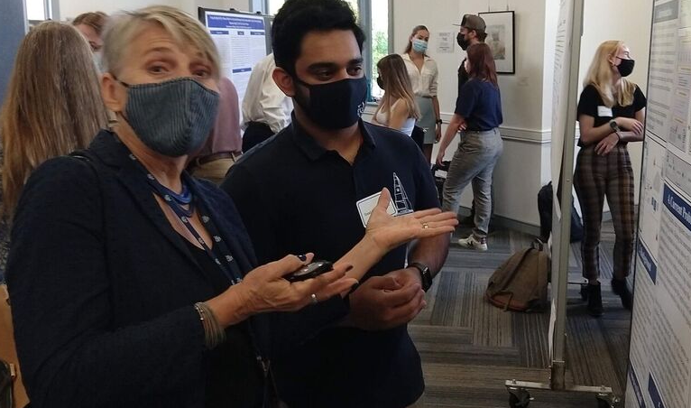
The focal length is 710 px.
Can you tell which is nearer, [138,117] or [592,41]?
[138,117]

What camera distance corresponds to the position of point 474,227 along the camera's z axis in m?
5.72

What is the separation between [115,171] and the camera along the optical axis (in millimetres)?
1019

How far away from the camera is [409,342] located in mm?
1575

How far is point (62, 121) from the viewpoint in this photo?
2016mm

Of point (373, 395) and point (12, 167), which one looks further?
point (12, 167)

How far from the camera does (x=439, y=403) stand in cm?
305

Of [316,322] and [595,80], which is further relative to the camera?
[595,80]

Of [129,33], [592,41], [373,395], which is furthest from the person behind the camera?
[592,41]

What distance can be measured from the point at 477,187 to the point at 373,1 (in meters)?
3.69

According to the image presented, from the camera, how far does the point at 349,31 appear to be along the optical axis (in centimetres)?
149

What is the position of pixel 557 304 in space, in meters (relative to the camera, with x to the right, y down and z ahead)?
(0.82, 0.39, 2.68)

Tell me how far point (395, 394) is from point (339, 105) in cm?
61

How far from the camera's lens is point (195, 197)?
1.17m

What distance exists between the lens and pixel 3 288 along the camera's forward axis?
4.08 feet

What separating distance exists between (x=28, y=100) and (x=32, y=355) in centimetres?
126

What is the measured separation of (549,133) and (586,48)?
796mm

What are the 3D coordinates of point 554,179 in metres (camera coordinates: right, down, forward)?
(0.82, -0.10, 2.72)

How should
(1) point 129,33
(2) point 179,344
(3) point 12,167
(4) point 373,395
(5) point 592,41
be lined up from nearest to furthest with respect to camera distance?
(2) point 179,344 < (1) point 129,33 < (4) point 373,395 < (3) point 12,167 < (5) point 592,41

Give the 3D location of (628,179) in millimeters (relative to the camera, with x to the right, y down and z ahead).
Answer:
(1582, -140, 3868)

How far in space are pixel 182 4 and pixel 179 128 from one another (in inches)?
410

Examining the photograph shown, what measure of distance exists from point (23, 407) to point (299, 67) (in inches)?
31.5

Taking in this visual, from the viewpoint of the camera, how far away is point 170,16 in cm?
114
